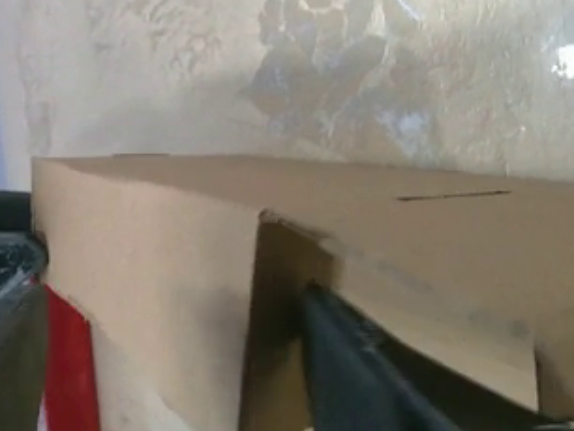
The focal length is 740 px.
**Question:** Straight-line distance, point 276,396 to point 134,265, in millimetres? Just the number.
**Answer:** 59

**Question:** Guess how far point 132,289 is from the lens. Answer in millimetres. Just the number.
**Answer:** 184

**Question:** camera to point 134,265 distance pls
Answer in millimetres. Just the number.
**Answer:** 182

**Question:** Identify the one closer to the camera: point 265,274 or point 394,178.
**Answer:** point 265,274

